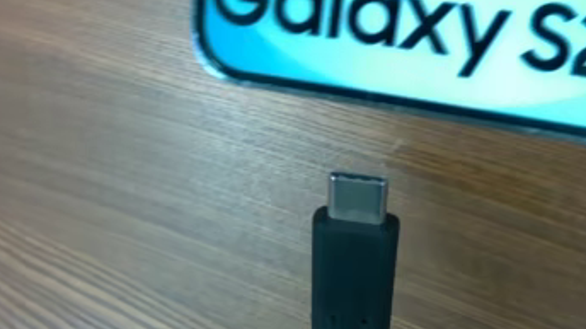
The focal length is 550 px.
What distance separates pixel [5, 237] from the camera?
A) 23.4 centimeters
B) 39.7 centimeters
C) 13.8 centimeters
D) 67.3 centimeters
B) 39.7 centimeters

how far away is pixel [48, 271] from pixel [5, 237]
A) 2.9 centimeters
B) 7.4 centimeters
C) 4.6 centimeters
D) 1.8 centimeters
C) 4.6 centimeters

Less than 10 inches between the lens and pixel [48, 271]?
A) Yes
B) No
B) No

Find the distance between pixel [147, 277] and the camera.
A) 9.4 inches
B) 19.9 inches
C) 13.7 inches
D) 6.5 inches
C) 13.7 inches

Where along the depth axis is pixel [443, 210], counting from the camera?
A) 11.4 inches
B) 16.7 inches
A) 11.4 inches

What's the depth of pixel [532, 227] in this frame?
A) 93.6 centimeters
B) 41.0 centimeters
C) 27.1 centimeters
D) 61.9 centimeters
C) 27.1 centimeters

